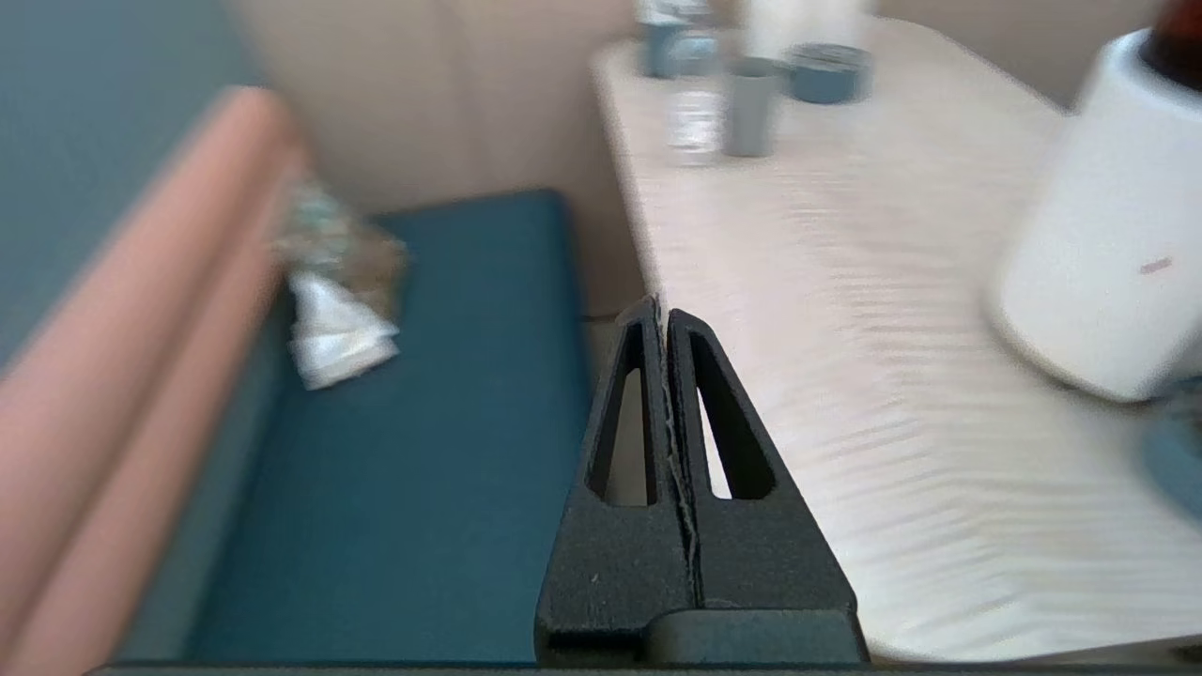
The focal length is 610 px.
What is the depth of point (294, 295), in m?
1.098
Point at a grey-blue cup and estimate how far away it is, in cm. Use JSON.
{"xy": [753, 71], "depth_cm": 80.4}
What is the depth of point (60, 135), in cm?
64.1
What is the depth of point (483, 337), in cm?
107.1
